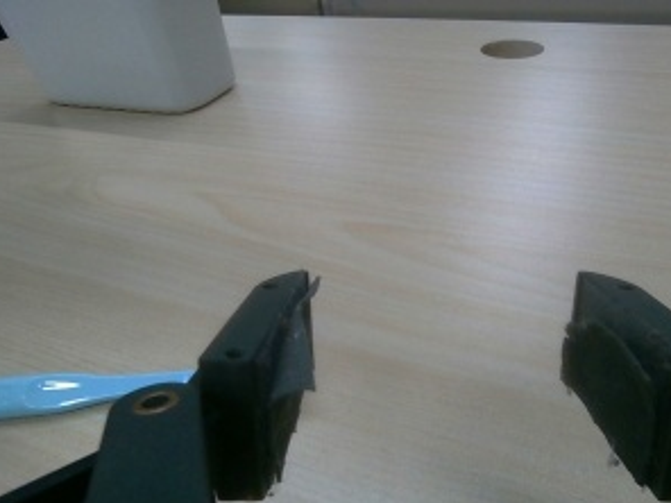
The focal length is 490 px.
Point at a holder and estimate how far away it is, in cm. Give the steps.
Pixel: (121, 50)
Opposite edges: (23, 56), (230, 56)
Span in pixels = 230 - 23 = 207 px
Actual span ≈ 13.9 cm
Depth = focal length · actual span / span in pixels = 490 · 13.9 / 207 = 32.9 cm
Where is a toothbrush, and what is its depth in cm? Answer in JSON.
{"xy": [41, 397], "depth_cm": 15.5}
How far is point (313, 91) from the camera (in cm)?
35.0
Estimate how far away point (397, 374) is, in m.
0.158
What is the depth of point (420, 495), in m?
0.128
